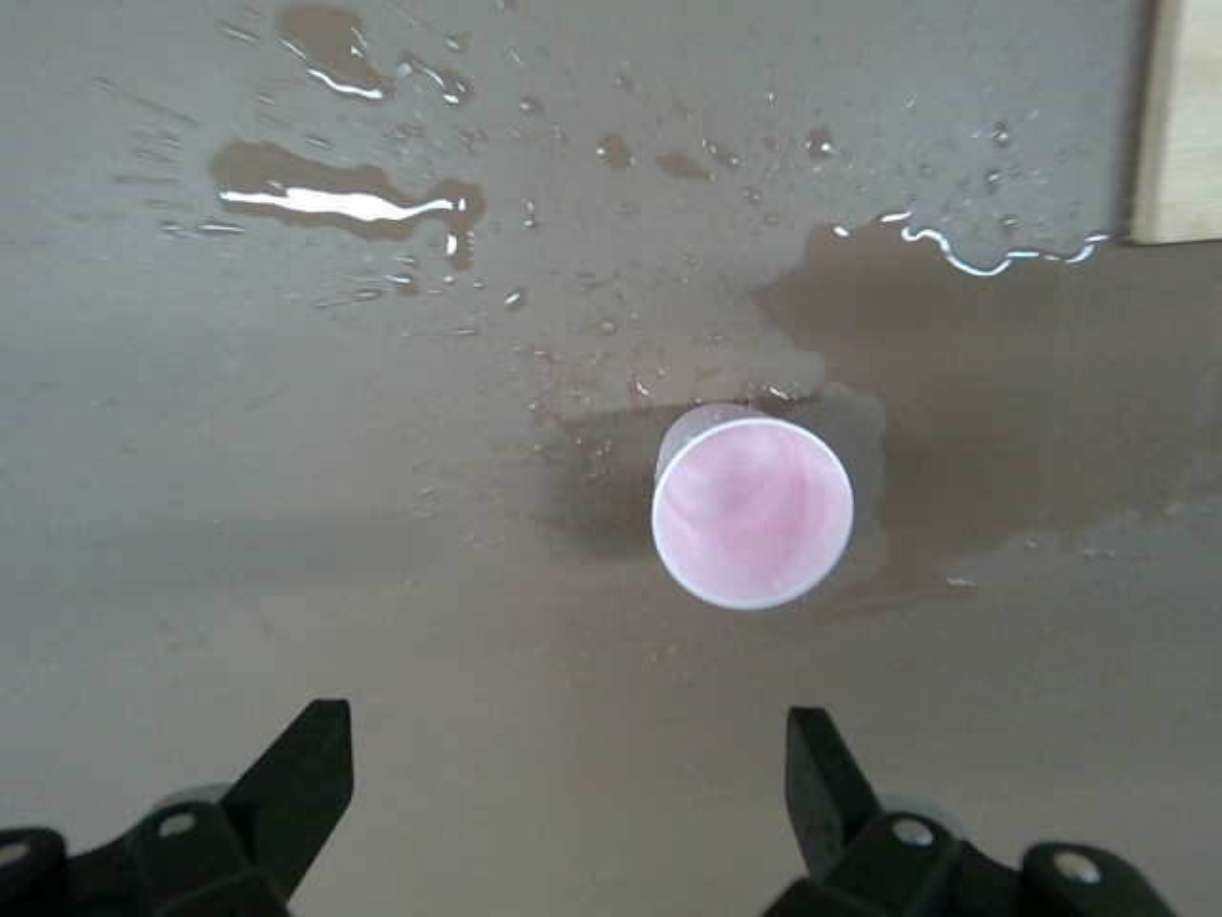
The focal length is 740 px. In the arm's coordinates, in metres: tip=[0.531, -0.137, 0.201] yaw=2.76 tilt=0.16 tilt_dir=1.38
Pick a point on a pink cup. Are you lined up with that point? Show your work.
Pink cup: at (753, 495)
Where the gripper would land: (582, 490)
Offset right in the picture ≈ 0.083 m
Offset up in the picture ≈ -0.002 m
Picture right, in the arm's axes = (cos(yaw), sin(yaw)) = (cos(2.76), sin(2.76)) = (-0.928, 0.372)
Picture up, in the arm's axes = (-sin(yaw), cos(yaw)) = (-0.372, -0.928)
Move = offset right * picture right + offset up * picture up = 0.083 * (-0.928, 0.372) + (-0.002) * (-0.372, -0.928) = (-0.076, 0.033) m
Goal = tip + move = (0.531, -0.137) + (-0.076, 0.033) = (0.455, -0.104) m
Distance to move = sqrt((-0.076)^2 + 0.033^2) = 0.083 m
Lined up (within 0.02 m)? 0.083 >= 0.02, so no
